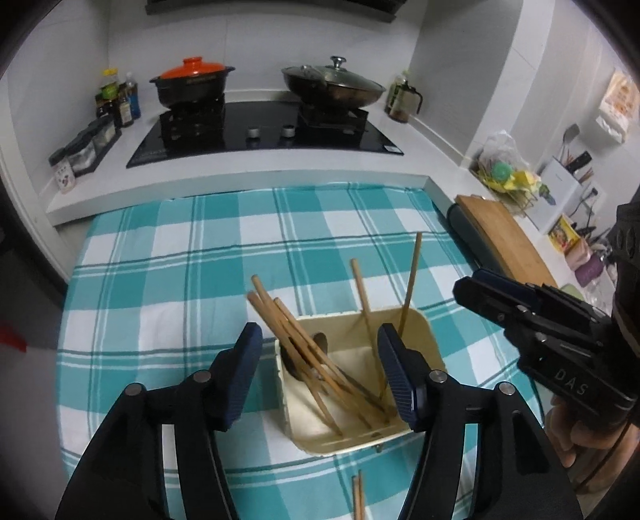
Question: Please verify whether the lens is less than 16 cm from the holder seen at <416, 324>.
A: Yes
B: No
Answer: B: No

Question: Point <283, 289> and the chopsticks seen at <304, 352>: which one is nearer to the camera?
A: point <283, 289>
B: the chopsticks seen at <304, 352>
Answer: B: the chopsticks seen at <304, 352>

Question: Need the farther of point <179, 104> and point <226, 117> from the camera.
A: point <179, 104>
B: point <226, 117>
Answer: B: point <226, 117>

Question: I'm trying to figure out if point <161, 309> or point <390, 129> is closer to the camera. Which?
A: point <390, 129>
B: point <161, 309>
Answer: B: point <161, 309>

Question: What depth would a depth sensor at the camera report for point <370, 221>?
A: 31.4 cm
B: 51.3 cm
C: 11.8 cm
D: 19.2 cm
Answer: B: 51.3 cm

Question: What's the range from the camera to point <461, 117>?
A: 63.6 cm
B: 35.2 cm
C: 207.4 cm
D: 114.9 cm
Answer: A: 63.6 cm

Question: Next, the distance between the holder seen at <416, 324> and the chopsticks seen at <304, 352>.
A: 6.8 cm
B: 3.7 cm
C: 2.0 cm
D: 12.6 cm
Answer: D: 12.6 cm

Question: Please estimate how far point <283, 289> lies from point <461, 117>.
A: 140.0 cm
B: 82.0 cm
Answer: B: 82.0 cm

